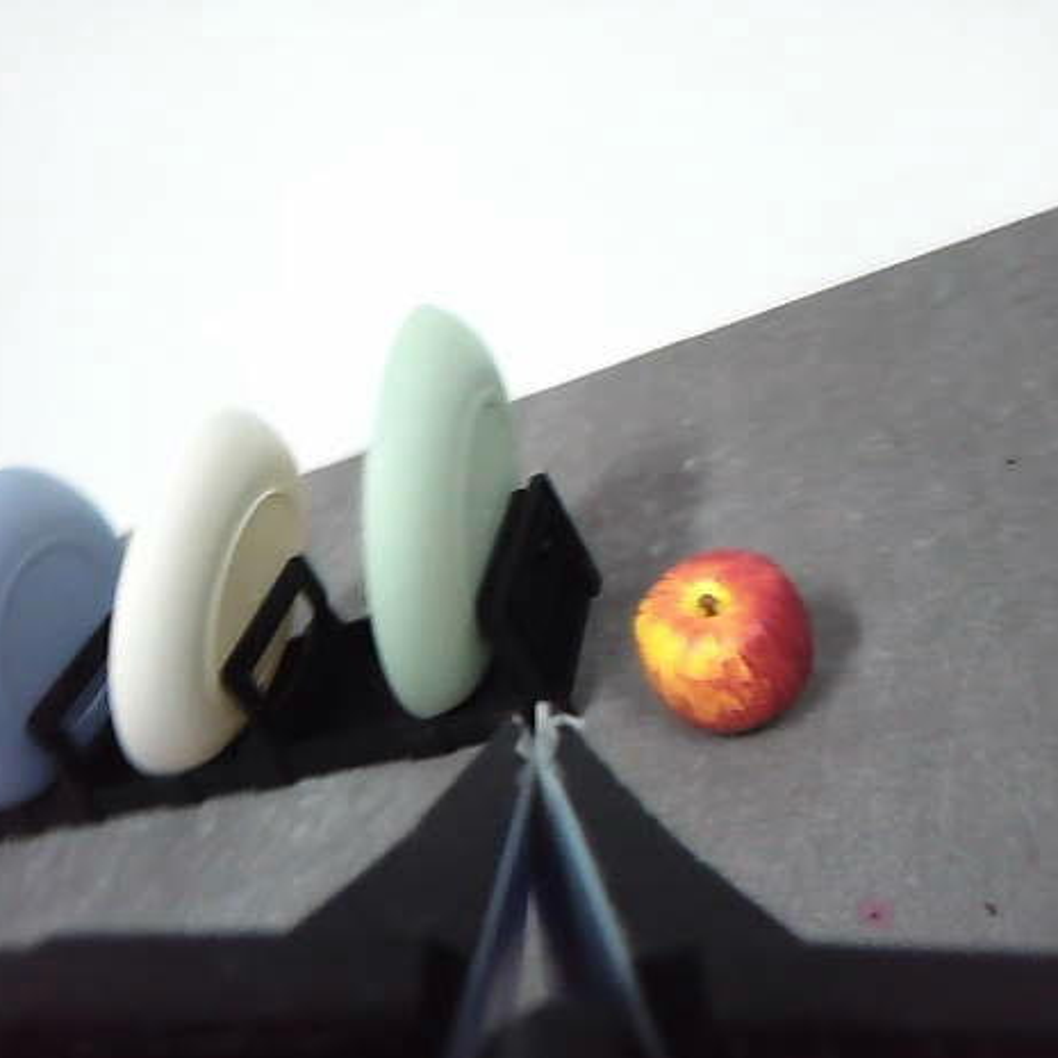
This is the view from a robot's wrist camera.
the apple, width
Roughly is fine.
3 in
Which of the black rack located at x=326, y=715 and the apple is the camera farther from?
the black rack
